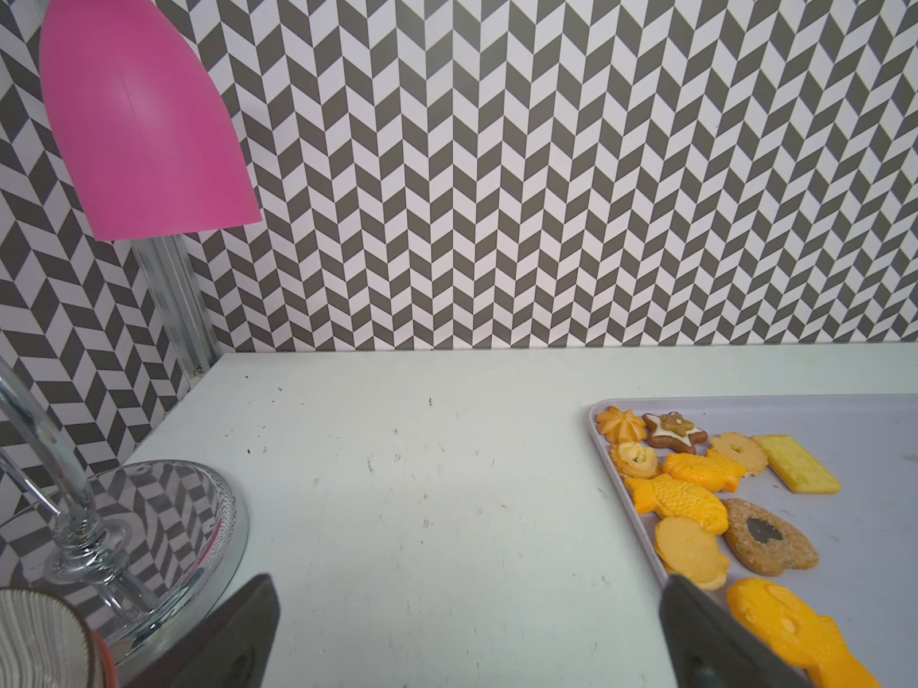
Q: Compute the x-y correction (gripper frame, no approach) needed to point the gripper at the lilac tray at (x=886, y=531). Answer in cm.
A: right by 30.4 cm and down by 12.7 cm
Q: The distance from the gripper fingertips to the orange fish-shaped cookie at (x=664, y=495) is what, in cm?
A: approx. 24.6 cm
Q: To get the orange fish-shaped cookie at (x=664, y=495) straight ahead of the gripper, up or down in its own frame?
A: down
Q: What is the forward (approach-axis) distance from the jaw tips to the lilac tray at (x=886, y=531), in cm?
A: approx. 12.5 cm
